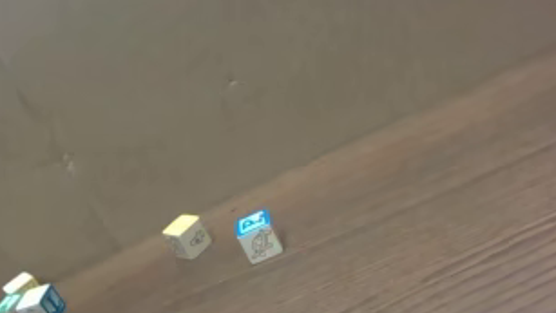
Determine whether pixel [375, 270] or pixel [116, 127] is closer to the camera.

pixel [375, 270]

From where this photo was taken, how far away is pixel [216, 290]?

48.7cm

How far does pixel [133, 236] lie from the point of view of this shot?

64.5cm

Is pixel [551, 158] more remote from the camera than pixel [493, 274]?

yes

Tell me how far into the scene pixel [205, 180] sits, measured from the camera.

63.3cm

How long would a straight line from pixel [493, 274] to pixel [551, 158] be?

13.1cm

